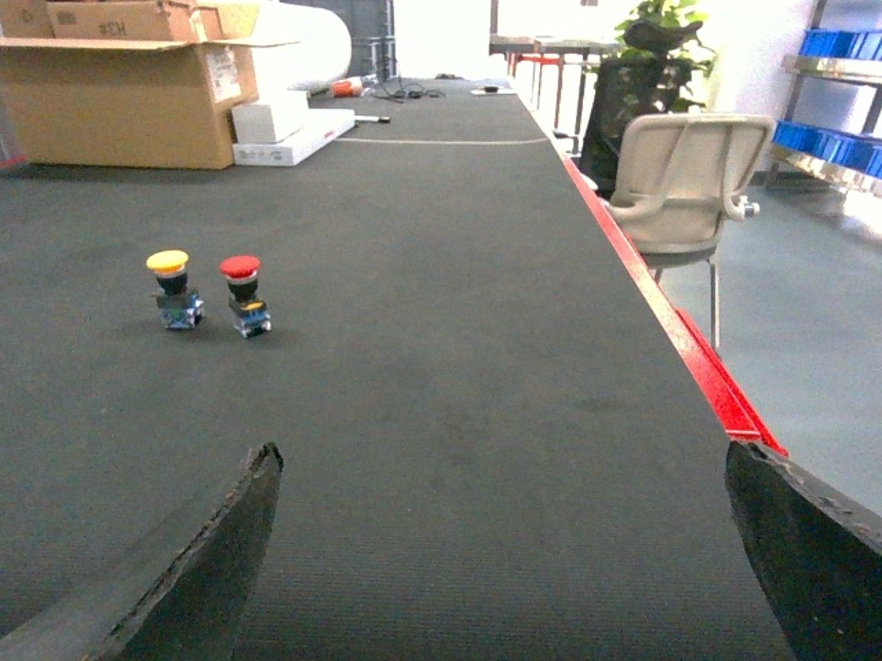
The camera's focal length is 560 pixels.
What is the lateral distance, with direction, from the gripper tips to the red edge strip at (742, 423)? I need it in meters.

right 0.234m

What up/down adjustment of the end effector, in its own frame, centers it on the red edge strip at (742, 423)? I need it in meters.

down 0.225m

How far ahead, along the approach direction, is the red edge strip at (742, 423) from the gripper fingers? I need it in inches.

roughly 11.8in

